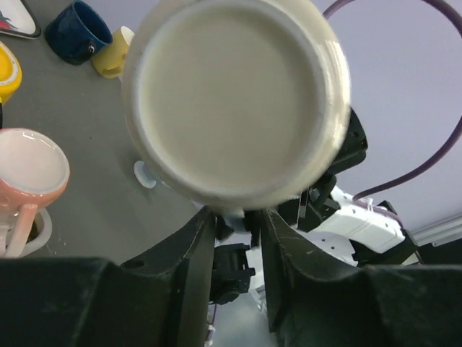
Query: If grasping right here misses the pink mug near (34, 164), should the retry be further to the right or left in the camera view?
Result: Left
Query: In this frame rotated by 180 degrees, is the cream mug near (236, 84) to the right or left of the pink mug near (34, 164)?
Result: Left
